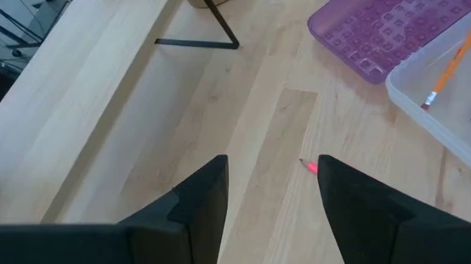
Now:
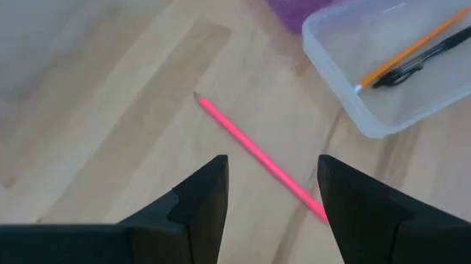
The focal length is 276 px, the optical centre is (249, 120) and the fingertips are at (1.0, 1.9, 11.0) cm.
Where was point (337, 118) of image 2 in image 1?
[444, 159]
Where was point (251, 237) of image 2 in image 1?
out of view
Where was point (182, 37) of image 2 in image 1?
[274, 109]
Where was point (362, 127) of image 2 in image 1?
out of view
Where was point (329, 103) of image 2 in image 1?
[431, 143]
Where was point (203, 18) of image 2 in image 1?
[287, 87]
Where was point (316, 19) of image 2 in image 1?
[397, 70]
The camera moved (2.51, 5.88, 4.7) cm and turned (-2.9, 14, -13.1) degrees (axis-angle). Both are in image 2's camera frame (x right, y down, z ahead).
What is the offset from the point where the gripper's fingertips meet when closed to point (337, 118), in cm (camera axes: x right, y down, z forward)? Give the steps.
Same point in image 1: (444, 159)
Lens distortion: small
Without the rotation = (444, 159) rotated by (2.9, -14, 13.1) degrees = (346, 172)
Parallax in y = 172 - 118 = 54 px
Pixels from centre = 172 - 120 = 52 px
Depth = (focal length * move down - pixels from centre * move ahead) / parallax = (276 * 5.88 - 52 * 4.7) / 54 = (1622.88 - 244.4) / 54 = 1378.48 / 54 = 25.5 cm
Right of the camera = (x - centre x) * depth / focal length = (337 - 249) * 25.5 / 276 = 8.1 cm
Down from the camera = (y - centre y) * depth / focal length = (118 - 120) * 25.5 / 276 = -0.2 cm
From the fingertips = (right, down, depth) - fingertips = (8.1, -0.2, 25.5) - (1.0, 1.9, 11.0) = (7.1, -2.1, 14.5) cm
Is that point where the fingertips would close? no
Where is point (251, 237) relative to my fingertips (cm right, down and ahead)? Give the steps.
Same point in image 1: out of view, so can't triangulate
Depth ≈ 21.6 cm
Right of the camera = (x - centre x) * depth / focal length = (251 - 249) * 21.6 / 276 = 0.2 cm
Down from the camera = (y - centre y) * depth / focal length = (237 - 120) * 21.6 / 276 = 9.2 cm
From the fingertips = (right, down, depth) - fingertips = (0.2, 9.2, 21.6) - (1.0, 1.9, 11.0) = (-0.8, 7.3, 10.6) cm
Is that point where the fingertips would close? no
